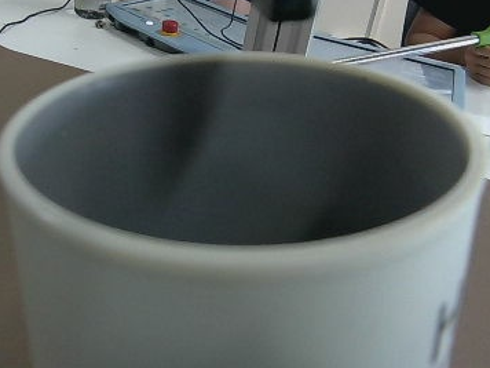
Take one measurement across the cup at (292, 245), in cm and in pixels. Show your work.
Actual size ≈ 7.4 cm
Edges: (15, 245), (471, 245)
Size in the image = 471 - 15 = 456 px
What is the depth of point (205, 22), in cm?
117.4
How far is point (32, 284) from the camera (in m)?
0.102
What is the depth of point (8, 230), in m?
0.448
